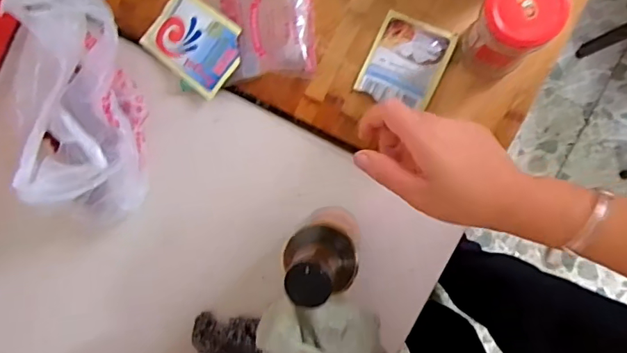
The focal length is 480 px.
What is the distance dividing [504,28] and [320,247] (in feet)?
0.775

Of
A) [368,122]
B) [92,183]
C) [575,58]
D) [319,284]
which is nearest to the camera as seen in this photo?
[319,284]

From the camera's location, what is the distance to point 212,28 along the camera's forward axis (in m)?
0.559

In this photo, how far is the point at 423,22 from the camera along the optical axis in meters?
0.553

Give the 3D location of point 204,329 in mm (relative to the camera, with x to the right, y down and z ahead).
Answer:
(-128, 179, 564)

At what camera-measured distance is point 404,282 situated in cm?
56.5

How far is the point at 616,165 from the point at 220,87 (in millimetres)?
1109

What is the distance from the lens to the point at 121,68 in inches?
22.13

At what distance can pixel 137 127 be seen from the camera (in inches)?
21.96

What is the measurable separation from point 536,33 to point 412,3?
186 mm

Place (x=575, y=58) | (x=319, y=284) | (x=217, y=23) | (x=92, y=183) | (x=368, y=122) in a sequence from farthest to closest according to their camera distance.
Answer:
1. (x=575, y=58)
2. (x=217, y=23)
3. (x=92, y=183)
4. (x=368, y=122)
5. (x=319, y=284)

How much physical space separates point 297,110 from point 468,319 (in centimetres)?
67.8

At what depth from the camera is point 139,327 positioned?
0.667 metres

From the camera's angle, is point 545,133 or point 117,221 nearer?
point 117,221

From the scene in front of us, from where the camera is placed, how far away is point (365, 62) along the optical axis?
55.3 cm

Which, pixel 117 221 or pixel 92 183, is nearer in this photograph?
pixel 92 183

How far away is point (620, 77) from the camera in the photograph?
1.253 m

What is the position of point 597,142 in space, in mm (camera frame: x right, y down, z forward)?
(710, -85, 1254)

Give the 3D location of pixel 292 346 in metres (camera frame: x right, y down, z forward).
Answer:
(-0.017, 0.135, 0.386)

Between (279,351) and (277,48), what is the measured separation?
13.03 inches

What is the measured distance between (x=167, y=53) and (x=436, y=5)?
320 mm

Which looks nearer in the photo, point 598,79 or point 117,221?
point 117,221

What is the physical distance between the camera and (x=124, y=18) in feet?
1.923
